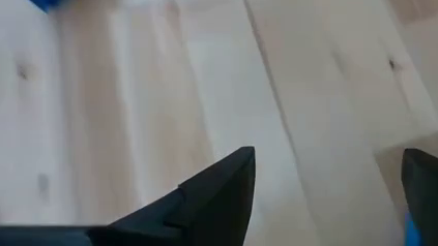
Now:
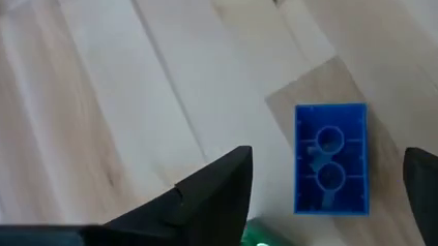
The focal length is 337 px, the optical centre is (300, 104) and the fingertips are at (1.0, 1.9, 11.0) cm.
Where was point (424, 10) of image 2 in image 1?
out of view
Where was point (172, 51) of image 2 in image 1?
[287, 89]
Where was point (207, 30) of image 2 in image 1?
[325, 78]
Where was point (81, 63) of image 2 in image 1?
[192, 75]
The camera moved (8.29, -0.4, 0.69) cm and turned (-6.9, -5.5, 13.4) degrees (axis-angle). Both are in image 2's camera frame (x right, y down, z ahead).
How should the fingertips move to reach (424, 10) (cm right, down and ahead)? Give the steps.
Same point in image 1: out of view, so can't triangulate
Estimated depth ≈ 18.0 cm
Right of the camera = (x - centre x) * depth / focal length = (424 - 300) * 18.0 / 337 = 6.6 cm
Down from the camera = (y - centre y) * depth / focal length = (10 - 104) * 18.0 / 337 = -5.0 cm
From the fingertips = (right, down, depth) - fingertips = (6.6, -5.0, 18.0) - (1.0, 1.9, 11.0) = (5.6, -6.9, 7.0) cm
Between the fingers? no
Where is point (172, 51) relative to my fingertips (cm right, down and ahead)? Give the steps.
Same point in image 1: (287, 89)
Lens distortion: small
Without the rotation = (287, 89) rotated by (6.9, 5.5, -13.4) degrees = (311, 48)
Disparity in x = 311 - 172 = 139 px
Pixels from centre = 311 - 300 = 11 px
Depth = (focal length * move right - pixels from centre * move ahead) / disparity = (337 * 8.29 - 11 * 0.69) / 139 = (2793.73 - 7.59) / 139 = 2786.14 / 139 = 20.0 cm
Right of the camera = (x - centre x) * depth / focal length = (172 - 300) * 20.0 / 337 = -7.6 cm
Down from the camera = (y - centre y) * depth / focal length = (51 - 104) * 20.0 / 337 = -3.1 cm
From the fingertips = (right, down, depth) - fingertips = (-7.6, -3.1, 20.0) - (1.0, 1.9, 11.0) = (-8.6, -5.0, 9.0) cm
Between the fingers? no
